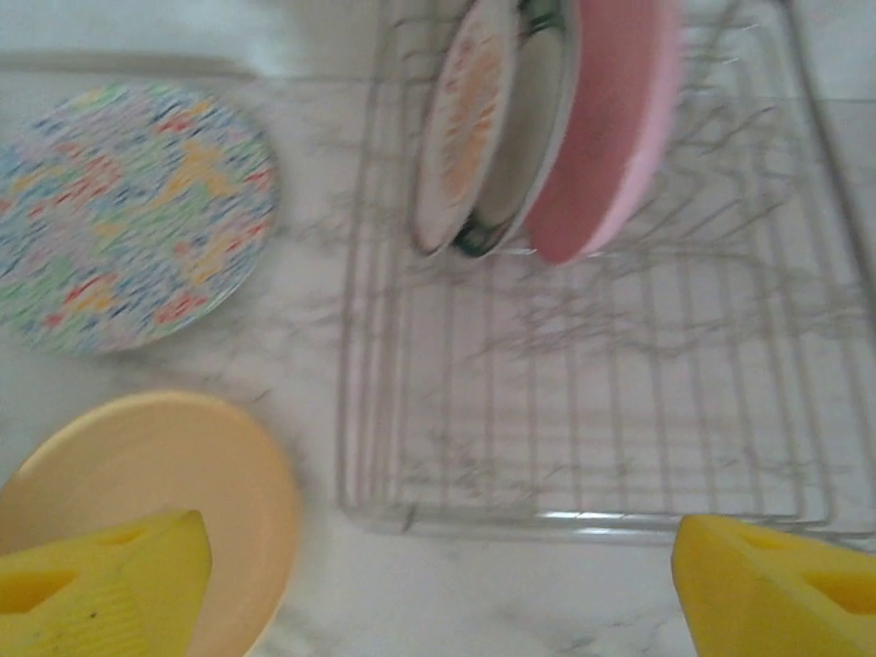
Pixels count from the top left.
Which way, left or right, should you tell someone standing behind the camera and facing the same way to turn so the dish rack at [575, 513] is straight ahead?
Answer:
Right
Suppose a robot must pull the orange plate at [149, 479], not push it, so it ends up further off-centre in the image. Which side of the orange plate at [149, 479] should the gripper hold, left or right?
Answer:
Left
